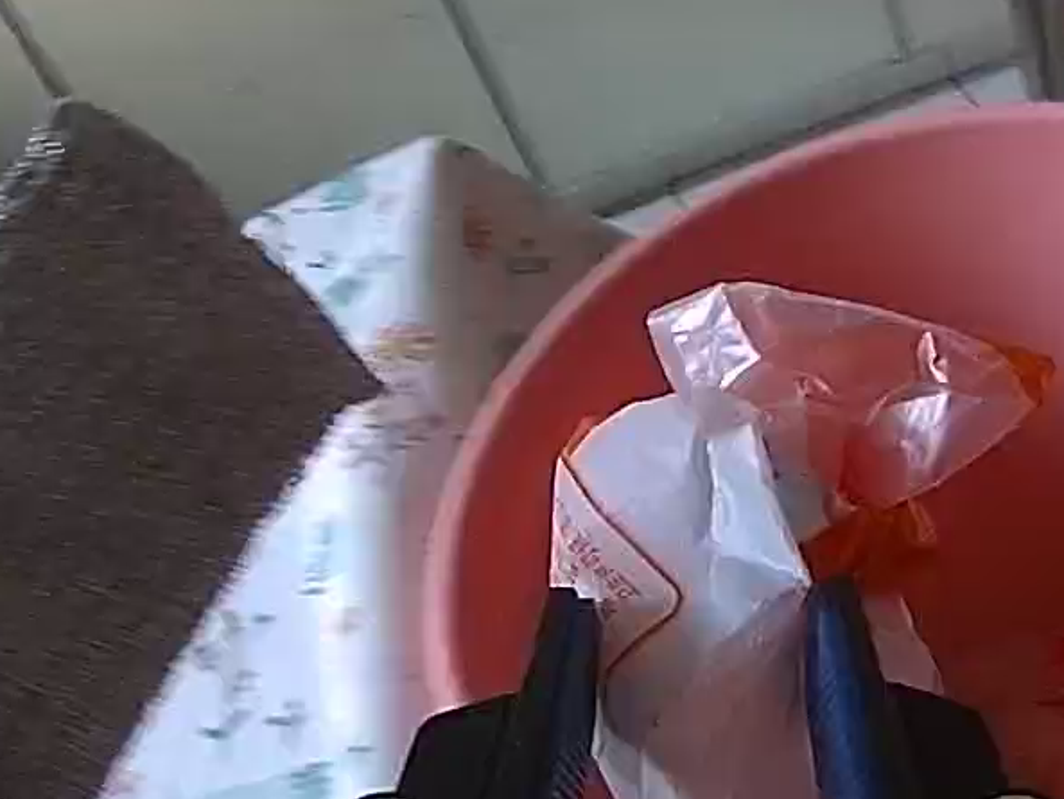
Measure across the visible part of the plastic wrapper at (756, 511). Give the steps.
Real span ≈ 7.0 cm
Edges: (613, 798), (858, 308)
Span in pixels = sqrt((858 - 613)^2 + (798 - 308)^2) = 548 px
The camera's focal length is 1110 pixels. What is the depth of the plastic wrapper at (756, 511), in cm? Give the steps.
Distance from the camera = focal length * real span / span in pixels = 1110 * 7.0 / 548 = 14.2 cm
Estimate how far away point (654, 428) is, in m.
0.136
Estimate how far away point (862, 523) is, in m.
0.141
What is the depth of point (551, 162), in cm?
111.0
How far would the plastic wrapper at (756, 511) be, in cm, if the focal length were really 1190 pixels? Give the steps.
Distance from the camera = focal length * real span / span in pixels = 1190 * 7.0 / 548 = 15.2 cm
